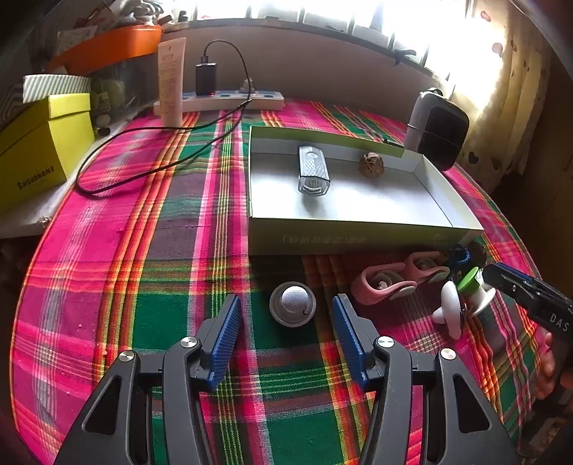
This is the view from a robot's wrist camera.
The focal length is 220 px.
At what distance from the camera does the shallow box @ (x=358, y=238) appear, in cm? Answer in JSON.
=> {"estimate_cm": 14.6}
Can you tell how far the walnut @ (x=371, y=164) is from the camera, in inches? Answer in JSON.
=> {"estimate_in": 8.9}
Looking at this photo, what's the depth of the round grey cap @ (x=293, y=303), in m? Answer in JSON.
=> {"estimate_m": 0.102}
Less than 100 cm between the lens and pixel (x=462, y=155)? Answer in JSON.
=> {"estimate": true}
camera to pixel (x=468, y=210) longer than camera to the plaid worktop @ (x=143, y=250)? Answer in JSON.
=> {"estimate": true}
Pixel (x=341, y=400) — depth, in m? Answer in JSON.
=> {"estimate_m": 0.096}
